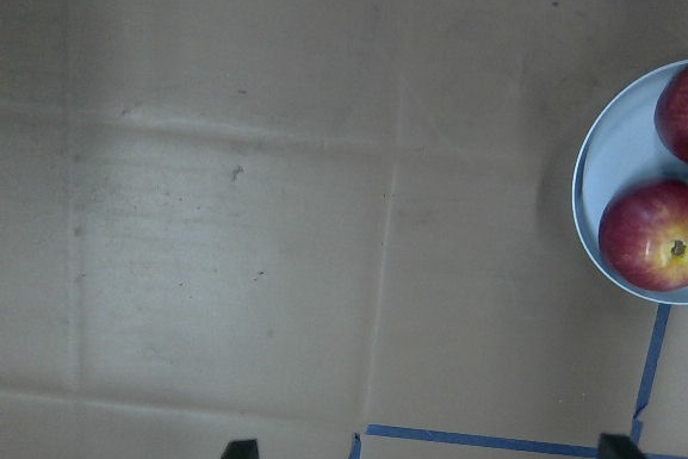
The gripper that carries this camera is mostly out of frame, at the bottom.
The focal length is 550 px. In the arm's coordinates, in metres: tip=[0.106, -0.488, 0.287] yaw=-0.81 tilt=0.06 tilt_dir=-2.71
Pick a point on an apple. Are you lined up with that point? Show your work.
Apple: at (656, 243)
Going straight down, the gripper lands at: (407, 268)
Gap right in the image ≈ 0.165 m
Gap up in the image ≈ 0.028 m
Image right, in the arm's axes = (cos(yaw), sin(yaw)) = (cos(-0.81), sin(-0.81)) = (0.689, -0.724)
Image up, in the arm's axes = (-sin(yaw), cos(yaw)) = (0.724, 0.689)
Move = gap right * image right + gap up * image up = 0.165 * (0.689, -0.724) + 0.028 * (0.724, 0.689) = (0.134, -0.100) m
New position = tip + move = (0.106, -0.488) + (0.134, -0.100) = (0.240, -0.588) m
Length of the move = sqrt(0.134^2 + (-0.100)^2) = 0.167 m
Lined up (within 0.02 m)? 0.167 >= 0.02, so no
